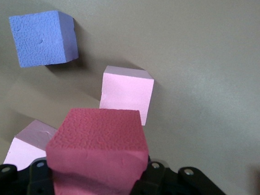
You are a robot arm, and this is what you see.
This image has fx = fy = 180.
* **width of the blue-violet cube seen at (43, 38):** 7.9 centimeters
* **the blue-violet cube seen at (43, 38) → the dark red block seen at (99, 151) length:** 15.8 centimeters
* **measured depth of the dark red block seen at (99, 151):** 9.9 centimeters
